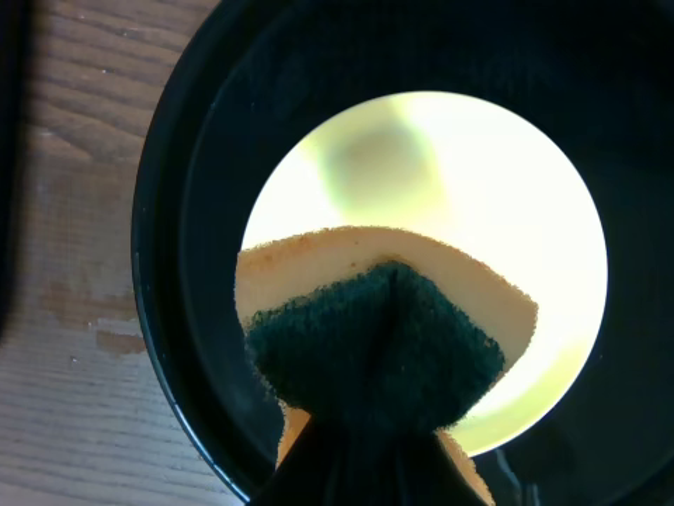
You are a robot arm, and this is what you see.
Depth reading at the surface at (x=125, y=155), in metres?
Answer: 0.240 m.
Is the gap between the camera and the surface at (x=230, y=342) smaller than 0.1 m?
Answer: No.
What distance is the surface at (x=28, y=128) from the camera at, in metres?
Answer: 0.238 m.
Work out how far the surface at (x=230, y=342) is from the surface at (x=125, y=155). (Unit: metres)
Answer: 0.110 m.
